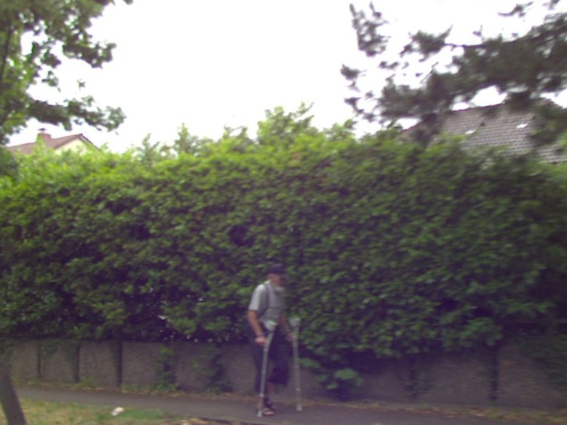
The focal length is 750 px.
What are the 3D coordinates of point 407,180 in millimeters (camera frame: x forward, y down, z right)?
(8673, -345, 1414)

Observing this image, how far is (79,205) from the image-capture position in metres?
11.9

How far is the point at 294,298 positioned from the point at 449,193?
7.61 ft

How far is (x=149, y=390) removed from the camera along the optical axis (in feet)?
34.7

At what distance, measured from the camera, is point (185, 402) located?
9283mm

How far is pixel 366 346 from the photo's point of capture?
29.4 feet

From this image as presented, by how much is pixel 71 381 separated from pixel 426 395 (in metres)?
6.19

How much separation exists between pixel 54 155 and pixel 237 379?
5822 mm

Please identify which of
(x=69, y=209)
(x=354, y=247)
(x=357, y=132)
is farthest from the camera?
(x=69, y=209)

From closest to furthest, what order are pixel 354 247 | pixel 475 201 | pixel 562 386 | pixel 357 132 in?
1. pixel 562 386
2. pixel 475 201
3. pixel 354 247
4. pixel 357 132

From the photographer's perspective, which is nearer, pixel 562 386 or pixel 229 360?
pixel 562 386

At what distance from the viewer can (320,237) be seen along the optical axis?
919cm

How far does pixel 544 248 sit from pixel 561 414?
169 cm

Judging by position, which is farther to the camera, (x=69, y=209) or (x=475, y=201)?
(x=69, y=209)

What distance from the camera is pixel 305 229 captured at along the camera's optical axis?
9383 mm

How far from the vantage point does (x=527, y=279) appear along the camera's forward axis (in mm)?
8014

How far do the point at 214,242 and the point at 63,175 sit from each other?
3616 millimetres

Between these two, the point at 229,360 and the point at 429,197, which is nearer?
the point at 429,197

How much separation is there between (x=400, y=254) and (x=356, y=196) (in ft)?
2.79

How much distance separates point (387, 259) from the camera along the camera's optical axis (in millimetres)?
8690

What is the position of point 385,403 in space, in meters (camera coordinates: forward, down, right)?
(8.66, 2.18, 1.20)

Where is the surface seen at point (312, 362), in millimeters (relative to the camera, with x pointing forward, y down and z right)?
(8973, 1764, 350)

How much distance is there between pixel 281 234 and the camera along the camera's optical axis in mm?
9465
